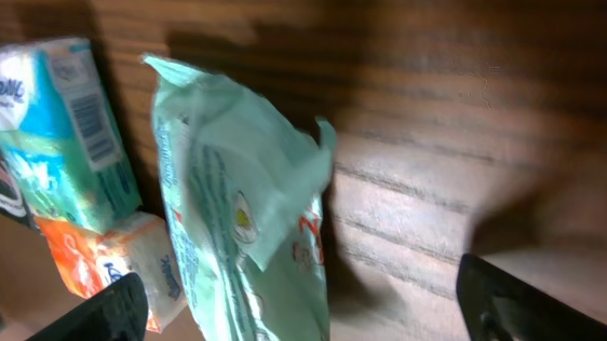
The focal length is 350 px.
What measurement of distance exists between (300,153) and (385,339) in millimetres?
84

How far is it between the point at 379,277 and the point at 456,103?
0.065 m

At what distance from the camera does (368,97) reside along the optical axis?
0.315 feet

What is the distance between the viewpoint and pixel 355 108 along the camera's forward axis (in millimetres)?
99

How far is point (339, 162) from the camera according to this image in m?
0.109

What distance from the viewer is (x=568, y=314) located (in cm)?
6.6

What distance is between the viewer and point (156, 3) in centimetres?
11.3

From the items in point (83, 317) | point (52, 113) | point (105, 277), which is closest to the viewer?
point (83, 317)

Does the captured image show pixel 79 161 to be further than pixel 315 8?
Yes

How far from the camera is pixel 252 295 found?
9.9cm

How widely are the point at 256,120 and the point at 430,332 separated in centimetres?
9.4

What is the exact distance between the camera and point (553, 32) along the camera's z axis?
0.239ft

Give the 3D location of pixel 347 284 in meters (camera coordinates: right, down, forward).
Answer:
(0.016, 0.042, 0.130)

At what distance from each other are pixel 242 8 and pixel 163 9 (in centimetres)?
3.1

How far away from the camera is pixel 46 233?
0.556 feet

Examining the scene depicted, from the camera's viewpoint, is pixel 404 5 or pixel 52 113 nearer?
pixel 404 5

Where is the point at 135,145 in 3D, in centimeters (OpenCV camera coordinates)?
(-7.4, -1.1, 15.0)

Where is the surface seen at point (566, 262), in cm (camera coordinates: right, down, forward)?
(6.7, 2.4, 9.2)

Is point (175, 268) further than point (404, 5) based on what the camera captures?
Yes

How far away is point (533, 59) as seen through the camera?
76mm

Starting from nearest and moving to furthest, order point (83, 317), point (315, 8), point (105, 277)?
point (83, 317)
point (315, 8)
point (105, 277)

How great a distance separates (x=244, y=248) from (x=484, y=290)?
0.059 metres

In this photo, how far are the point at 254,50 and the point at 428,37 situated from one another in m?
0.049
